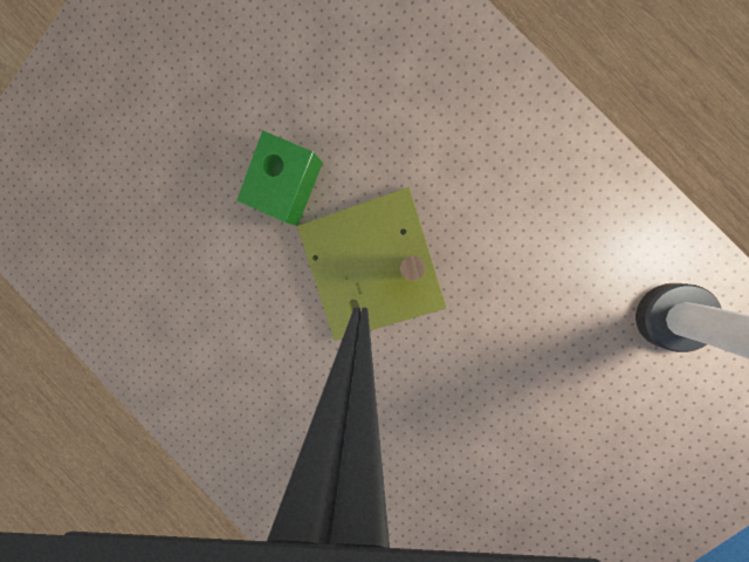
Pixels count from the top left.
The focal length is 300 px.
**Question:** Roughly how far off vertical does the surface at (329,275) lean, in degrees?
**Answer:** 90 deg

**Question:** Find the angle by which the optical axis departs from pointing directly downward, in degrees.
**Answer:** 8 deg

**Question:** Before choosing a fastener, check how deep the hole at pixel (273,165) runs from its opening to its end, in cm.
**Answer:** 2.0 centimetres

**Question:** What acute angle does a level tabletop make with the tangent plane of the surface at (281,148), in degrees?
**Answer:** 1 deg

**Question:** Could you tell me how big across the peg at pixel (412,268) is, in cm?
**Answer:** 3.0 centimetres

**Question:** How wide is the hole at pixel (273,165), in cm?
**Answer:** 2.9 centimetres

